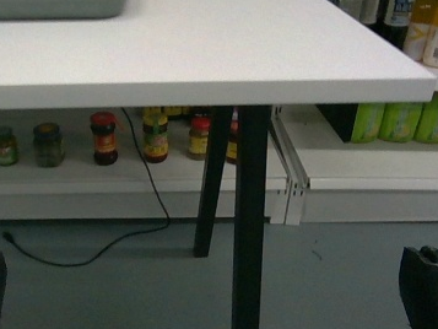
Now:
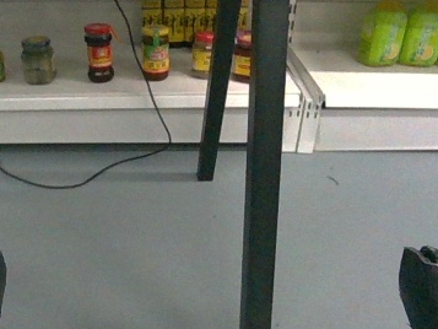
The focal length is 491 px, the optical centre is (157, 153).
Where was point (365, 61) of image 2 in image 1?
[348, 139]
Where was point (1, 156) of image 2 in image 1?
[15, 232]
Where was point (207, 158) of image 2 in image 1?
[203, 235]
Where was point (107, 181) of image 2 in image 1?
[112, 257]
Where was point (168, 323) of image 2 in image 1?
out of view
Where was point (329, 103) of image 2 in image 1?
[313, 185]
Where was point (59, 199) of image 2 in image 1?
[69, 278]
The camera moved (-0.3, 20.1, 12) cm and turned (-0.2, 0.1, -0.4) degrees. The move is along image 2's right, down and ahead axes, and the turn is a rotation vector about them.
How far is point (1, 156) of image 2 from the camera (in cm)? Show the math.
In image 1: (15, 232)
Lens distortion: small
Corrected for the turn = (15, 232) rotated by (0.2, -0.1, 0.4) degrees = (14, 229)
Disparity in y = 229 - 156 = 73 px
Pixels from centre = 229 - 153 = 76 px
Depth = (focal length * move down - pixels from centre * move ahead) / disparity = (491 * 20.1 - 76 * 12) / 73 = (9869.1 - 912) / 73 = 8957.1 / 73 = 122.7 cm
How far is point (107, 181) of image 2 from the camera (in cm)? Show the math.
In image 1: (112, 257)
Lens distortion: small
Corrected for the turn = (112, 257) rotated by (0.2, -0.1, 0.4) degrees = (110, 255)
Disparity in y = 255 - 181 = 74 px
Pixels from centre = 255 - 153 = 102 px
Depth = (focal length * move down - pixels from centre * move ahead) / disparity = (491 * 20.1 - 102 * 12) / 74 = (9869.1 - 1224) / 74 = 8645.1 / 74 = 116.8 cm
